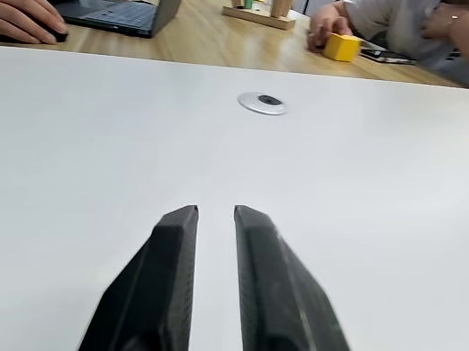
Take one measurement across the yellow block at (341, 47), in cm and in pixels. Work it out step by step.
Physical size ≈ 6.5 cm
Edges: (327, 44), (359, 51)
Apparent size = √((359 − 327)² + (51 − 44)²) = 33 px
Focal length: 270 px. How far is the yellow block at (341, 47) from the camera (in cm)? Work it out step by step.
Depth = focal length × physical size ÷ apparent size = 270 × 6.5 ÷ 33 = 53.2 cm
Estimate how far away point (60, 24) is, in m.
0.366
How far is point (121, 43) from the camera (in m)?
0.407
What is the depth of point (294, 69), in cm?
46.4
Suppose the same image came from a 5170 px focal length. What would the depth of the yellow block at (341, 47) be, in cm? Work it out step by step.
Depth = focal length × physical size ÷ apparent size = 5170 × 6.5 ÷ 33 = 1018.3 cm
